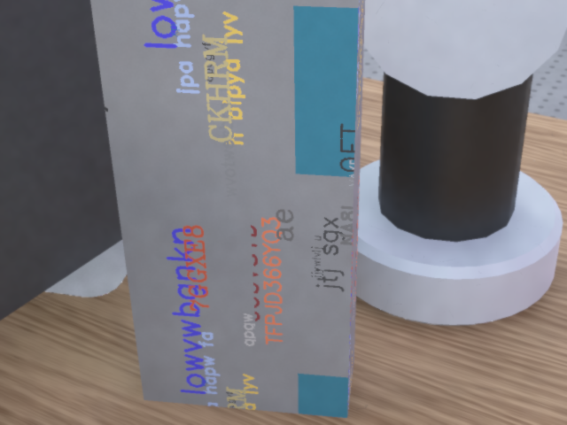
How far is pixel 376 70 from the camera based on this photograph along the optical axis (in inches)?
87.00

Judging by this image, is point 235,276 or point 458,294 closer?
point 235,276

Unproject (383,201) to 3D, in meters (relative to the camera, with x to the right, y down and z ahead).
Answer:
(0.049, -0.005, 0.470)

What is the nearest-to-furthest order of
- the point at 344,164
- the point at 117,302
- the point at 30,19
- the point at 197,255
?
the point at 344,164, the point at 197,255, the point at 30,19, the point at 117,302

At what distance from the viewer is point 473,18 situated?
14.84 inches

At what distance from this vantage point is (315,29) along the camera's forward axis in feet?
1.02

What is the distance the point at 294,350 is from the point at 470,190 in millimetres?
117

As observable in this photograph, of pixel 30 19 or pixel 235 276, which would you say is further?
pixel 30 19

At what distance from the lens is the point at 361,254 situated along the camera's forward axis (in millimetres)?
454

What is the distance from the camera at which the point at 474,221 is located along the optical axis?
0.45 metres

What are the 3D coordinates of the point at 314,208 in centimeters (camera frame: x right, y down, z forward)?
(1.2, -0.1, 34.9)

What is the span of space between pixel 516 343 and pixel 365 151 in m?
0.19

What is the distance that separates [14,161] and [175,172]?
12.4 cm

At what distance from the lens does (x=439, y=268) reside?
17.21 inches

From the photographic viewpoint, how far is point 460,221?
447 millimetres

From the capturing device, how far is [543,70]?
86.38 inches

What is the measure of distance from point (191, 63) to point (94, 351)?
0.580 ft

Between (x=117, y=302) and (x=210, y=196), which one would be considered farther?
(x=117, y=302)

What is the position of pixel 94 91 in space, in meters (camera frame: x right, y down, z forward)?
(-0.093, -0.059, 0.467)

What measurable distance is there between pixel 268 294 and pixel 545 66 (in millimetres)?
1971

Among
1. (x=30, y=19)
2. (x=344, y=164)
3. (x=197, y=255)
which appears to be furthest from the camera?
(x=30, y=19)

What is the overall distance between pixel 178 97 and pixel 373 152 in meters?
0.28

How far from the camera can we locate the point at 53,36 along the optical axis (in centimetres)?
43.5
